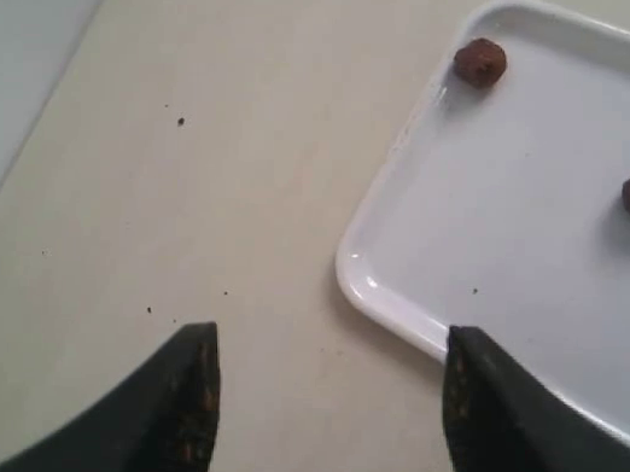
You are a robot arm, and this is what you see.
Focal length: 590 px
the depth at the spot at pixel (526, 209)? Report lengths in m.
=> 0.308 metres.
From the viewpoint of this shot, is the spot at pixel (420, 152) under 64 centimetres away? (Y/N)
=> Y.
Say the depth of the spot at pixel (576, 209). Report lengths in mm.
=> 300 millimetres.
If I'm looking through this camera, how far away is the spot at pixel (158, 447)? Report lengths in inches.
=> 3.3 inches.
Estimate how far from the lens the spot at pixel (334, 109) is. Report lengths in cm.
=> 35.3 centimetres.
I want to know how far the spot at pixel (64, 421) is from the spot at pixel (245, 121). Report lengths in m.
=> 0.218 metres.
